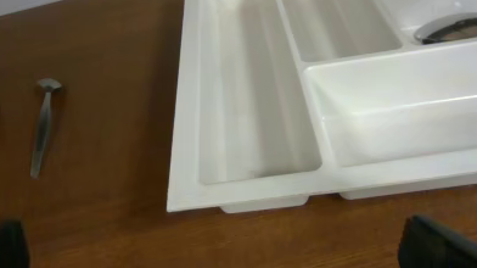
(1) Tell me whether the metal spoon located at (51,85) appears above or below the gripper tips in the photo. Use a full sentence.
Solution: In the photo, the metal spoon located at (51,85) is above the gripper tips.
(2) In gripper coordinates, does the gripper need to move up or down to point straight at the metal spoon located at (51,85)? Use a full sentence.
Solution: For pointing at the metal spoon located at (51,85), the required vertical shift in the end effector's frame is down.
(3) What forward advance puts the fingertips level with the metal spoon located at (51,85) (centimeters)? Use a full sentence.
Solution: The approach-axis offset between the TCP and the metal spoon located at (51,85) is 30.2 centimeters.
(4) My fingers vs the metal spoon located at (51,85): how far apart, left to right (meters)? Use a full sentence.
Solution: The side-to-side move that centers the gripper on the metal spoon located at (51,85) is 0.172 meters left.
